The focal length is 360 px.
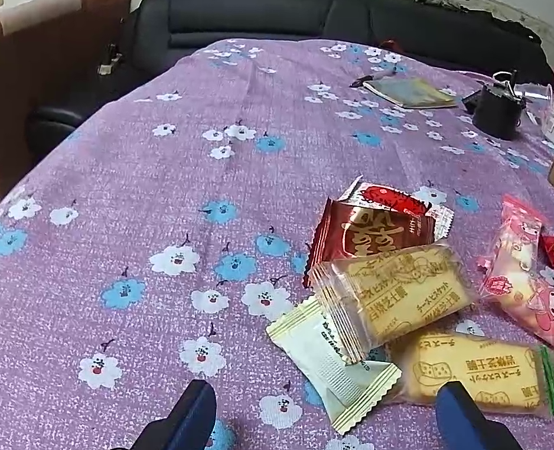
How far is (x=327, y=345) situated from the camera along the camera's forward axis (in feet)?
0.480

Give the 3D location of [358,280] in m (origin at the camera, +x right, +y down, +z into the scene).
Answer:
(0.034, 0.023, 0.148)

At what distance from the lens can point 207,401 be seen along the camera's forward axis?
10.4 centimetres

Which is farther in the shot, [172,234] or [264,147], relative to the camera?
[264,147]

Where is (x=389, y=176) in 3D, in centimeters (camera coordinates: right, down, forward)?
(8.6, -4.0, 27.2)

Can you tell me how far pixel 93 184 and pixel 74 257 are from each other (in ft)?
0.245

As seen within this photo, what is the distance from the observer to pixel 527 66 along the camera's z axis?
120.5 cm

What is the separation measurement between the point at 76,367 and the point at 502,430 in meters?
0.168

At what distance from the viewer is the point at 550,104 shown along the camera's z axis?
0.400m

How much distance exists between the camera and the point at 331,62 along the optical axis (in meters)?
0.532

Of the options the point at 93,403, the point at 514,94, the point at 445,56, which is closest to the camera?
the point at 93,403

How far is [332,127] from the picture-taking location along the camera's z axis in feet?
1.081

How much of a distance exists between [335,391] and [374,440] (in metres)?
0.026

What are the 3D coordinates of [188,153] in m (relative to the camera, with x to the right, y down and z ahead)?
(-0.071, -0.059, 0.283)

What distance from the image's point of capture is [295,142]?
0.301 m

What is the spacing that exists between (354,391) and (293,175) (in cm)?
17.0

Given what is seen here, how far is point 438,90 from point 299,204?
1.218ft

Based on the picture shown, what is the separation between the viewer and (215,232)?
0.696ft

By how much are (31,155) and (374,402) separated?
141.3cm

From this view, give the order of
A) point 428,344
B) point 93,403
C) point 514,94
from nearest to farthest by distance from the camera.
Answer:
point 93,403
point 428,344
point 514,94

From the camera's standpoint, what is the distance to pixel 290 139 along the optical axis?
304mm

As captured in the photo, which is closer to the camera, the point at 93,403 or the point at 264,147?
the point at 93,403

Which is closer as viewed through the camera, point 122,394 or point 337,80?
point 122,394
